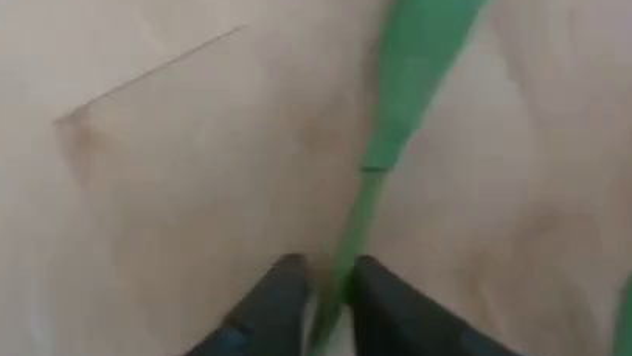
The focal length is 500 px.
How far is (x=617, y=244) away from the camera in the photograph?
0.331 feet

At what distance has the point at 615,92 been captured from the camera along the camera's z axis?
98 mm

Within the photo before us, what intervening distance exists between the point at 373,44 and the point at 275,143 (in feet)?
0.09

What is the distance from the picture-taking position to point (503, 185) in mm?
99

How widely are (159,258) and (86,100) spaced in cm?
3.4

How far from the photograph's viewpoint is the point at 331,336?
0.10 m

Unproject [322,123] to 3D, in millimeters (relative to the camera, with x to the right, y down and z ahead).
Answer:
(1, -10, 97)

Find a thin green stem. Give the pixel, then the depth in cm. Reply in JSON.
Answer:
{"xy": [361, 223], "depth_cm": 9.8}

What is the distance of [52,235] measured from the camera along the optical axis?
0.316 ft

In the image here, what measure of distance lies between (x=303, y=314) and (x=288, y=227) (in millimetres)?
19

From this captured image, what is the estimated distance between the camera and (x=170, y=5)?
0.308 feet

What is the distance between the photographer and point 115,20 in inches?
3.69

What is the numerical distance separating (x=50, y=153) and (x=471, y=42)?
84mm

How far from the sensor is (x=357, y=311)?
0.305 ft

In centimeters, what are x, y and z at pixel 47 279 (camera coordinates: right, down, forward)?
(-5.4, 2.0, 9.7)
